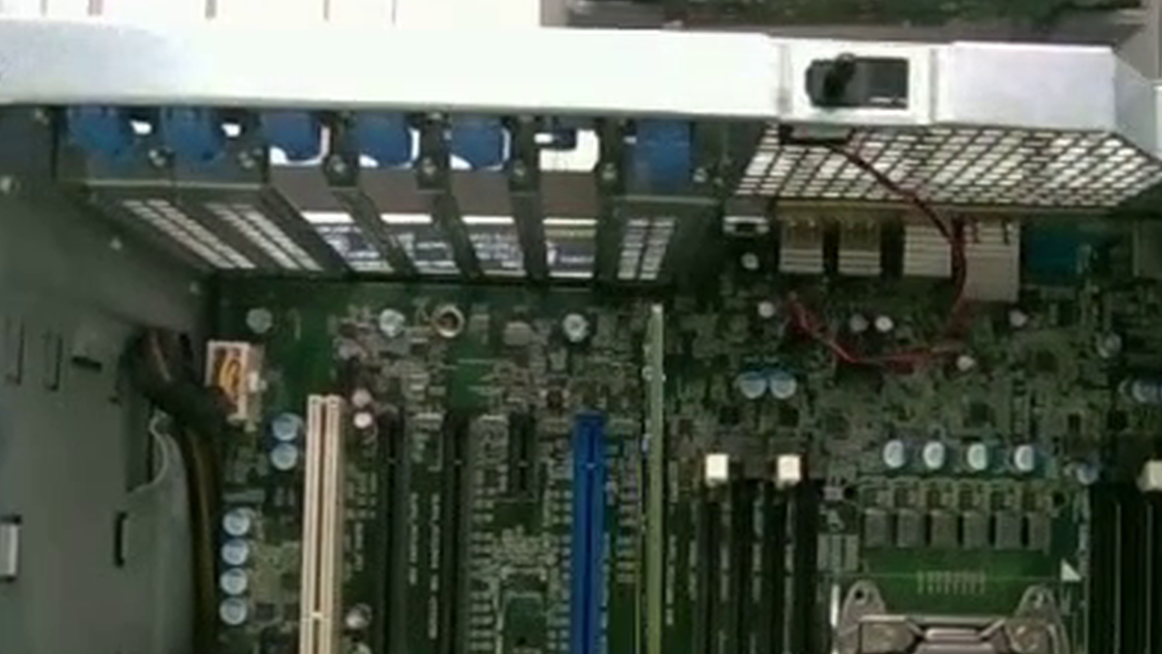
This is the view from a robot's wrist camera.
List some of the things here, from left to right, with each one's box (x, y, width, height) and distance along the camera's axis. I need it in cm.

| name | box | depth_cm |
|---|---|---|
| blue plastic part | [65, 107, 72, 57] | 25.2 |
| blue plastic part | [158, 107, 68, 62] | 25.2 |
| blue plastic part | [262, 113, 62, 51] | 25.2 |
| blue plastic part | [351, 113, 65, 56] | 25.2 |
| blue plastic part | [449, 119, 62, 50] | 25.2 |
| blue plastic part | [630, 119, 65, 74] | 25.3 |
| blue plastic part | [1022, 226, 66, 56] | 36.6 |

